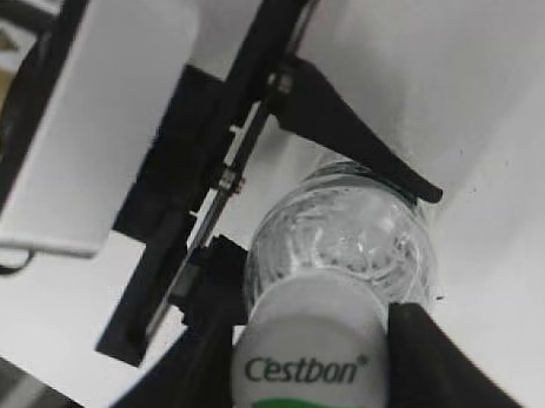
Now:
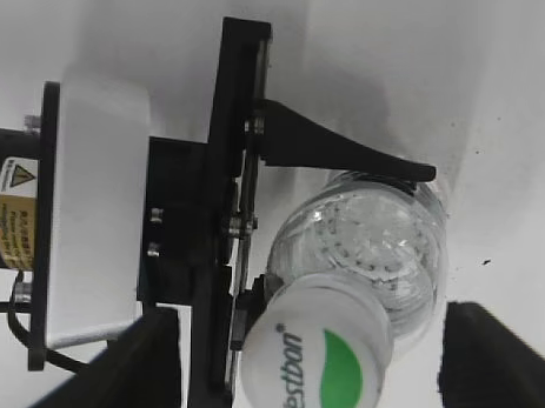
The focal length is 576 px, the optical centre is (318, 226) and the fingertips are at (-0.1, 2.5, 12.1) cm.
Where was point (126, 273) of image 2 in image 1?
[114, 196]
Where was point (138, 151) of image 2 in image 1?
[171, 67]
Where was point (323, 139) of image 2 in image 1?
[345, 120]
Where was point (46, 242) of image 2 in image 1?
[31, 130]
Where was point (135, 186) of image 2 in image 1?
[156, 106]
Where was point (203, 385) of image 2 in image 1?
[123, 327]
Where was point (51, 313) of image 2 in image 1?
[8, 210]
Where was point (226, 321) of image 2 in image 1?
[172, 270]
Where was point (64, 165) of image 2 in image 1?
[80, 54]
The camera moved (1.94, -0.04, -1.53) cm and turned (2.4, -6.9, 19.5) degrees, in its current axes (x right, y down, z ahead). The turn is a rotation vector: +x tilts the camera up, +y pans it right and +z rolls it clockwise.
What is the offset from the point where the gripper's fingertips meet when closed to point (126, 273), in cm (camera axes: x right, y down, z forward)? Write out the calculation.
In image 1: (114, 196)
Lens distortion: small
With the camera's turn undone = (114, 196) rotated by (-2.4, 6.9, -19.5) degrees = (193, 276)
Disparity in x = 193 − 126 = 67 px
Pixels from centre = 193 − 318 = -125 px
Depth = (focal length × move right − pixels from centre × move ahead) / disparity = (576 × 1.94 − (-125) × (-1.53)) / 67 = (1117.44 − 191.25) / 67 = 926.19 / 67 = 13.8 cm
Right of the camera = (x − centre x) × depth / focal length = (126 − 318) × 13.8 / 576 = -4.6 cm
Down from the camera = (y − centre y) × depth / focal length = (273 − 226) × 13.8 / 576 = 1.1 cm
Offset = (right, down, depth) − fingertips = (-4.6, 1.1, 13.8) − (-0.1, 2.5, 12.1) = (-4.5, -1.4, 1.7) cm
Is that point where the fingertips would close? no
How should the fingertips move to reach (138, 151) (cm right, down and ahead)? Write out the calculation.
In image 1: (171, 67)
Lens distortion: small
With the camera's turn undone = (171, 67) rotated by (-2.4, 6.9, -19.5) degrees = (204, 141)
Disparity in x = 204 − 138 = 66 px
Pixels from centre = 204 − 318 = -114 px
Depth = (focal length × move right − pixels from centre × move ahead) / disparity = (576 × 1.94 − (-114) × (-1.53)) / 66 = (1117.44 − 174.42) / 66 = 943.02 / 66 = 14.3 cm
Right of the camera = (x − centre x) × depth / focal length = (138 − 318) × 14.3 / 576 = -4.5 cm
Down from the camera = (y − centre y) × depth / focal length = (151 − 226) × 14.3 / 576 = -1.9 cm
Offset = (right, down, depth) − fingertips = (-4.5, -1.9, 14.3) − (-0.1, 2.5, 12.1) = (-4.4, -4.4, 2.2) cm
Is that point where the fingertips would close? no
